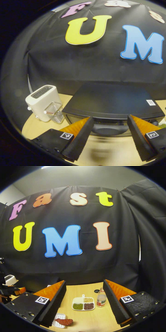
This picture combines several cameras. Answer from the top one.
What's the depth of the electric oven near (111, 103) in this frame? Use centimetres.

The electric oven near (111, 103) appears at a camera distance of 21.8cm.

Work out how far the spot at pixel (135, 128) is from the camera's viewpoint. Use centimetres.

The camera sees the spot at pixel (135, 128) at a depth of 6.8cm.

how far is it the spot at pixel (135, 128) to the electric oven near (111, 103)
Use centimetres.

distance from the spot at pixel (135, 128) to the electric oven near (111, 103) is roughly 15.1cm

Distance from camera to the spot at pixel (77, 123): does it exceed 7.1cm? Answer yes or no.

yes

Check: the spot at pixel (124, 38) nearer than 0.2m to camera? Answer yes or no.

no

